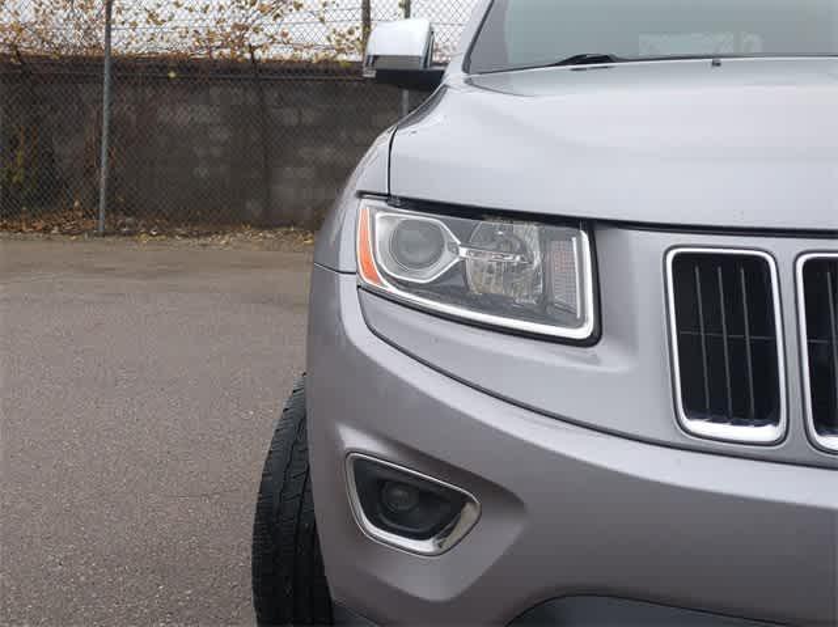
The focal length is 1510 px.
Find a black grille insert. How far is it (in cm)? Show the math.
Pixel: (821, 344)
Endpoints: (819, 257), (825, 444)
Size in the image = sqrt((825 - 819)^2 + (444 - 257)^2) = 187 px
True size: about 27.1 cm
Distance = focal length * true size / size in the image = 1510 * 27.1 / 187 = 218.8 cm
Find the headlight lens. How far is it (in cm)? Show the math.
Pixel: (481, 268)
Endpoints: (358, 242), (593, 295)
Size in the image = sqrt((593 - 358)^2 + (295 - 242)^2) = 241 px
True size: about 38.2 cm
Distance = focal length * true size / size in the image = 1510 * 38.2 / 241 = 239.3 cm
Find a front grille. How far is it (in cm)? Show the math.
Pixel: (727, 344)
Endpoints: (714, 249), (740, 441)
Size in the image = sqrt((740 - 714)^2 + (441 - 249)^2) = 194 px
True size: about 28.6 cm
Distance = focal length * true size / size in the image = 1510 * 28.6 / 194 = 222.6 cm
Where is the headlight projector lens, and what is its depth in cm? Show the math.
Pixel: (417, 244)
Endpoints: (390, 245), (444, 242)
Size in the image = sqrt((444 - 390)^2 + (245 - 242)^2) = 54 px
True size: about 8.8 cm
Distance = focal length * true size / size in the image = 1510 * 8.8 / 54 = 246.1 cm
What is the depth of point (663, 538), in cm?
214.3
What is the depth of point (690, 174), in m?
2.273
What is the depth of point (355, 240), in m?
2.520
